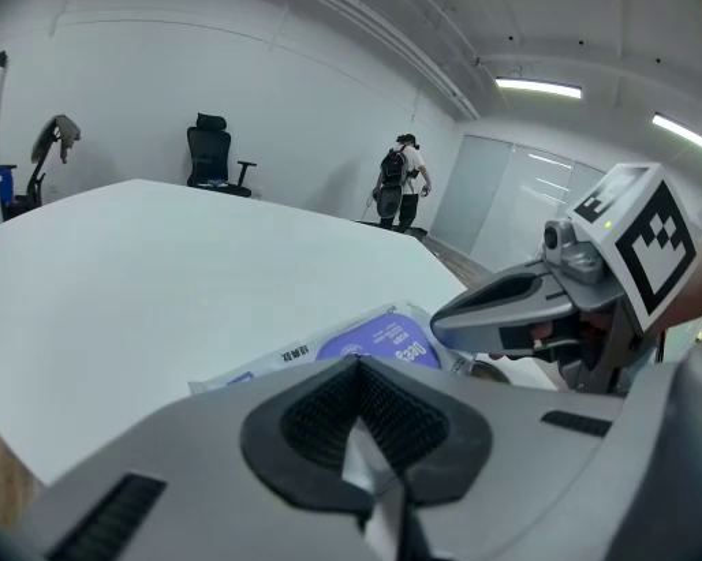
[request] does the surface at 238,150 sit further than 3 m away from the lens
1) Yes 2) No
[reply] 2
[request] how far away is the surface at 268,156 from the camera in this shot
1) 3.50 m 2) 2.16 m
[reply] 2
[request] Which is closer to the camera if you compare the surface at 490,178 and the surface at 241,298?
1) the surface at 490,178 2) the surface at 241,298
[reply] 2
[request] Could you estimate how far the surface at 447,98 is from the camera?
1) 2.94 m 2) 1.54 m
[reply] 1
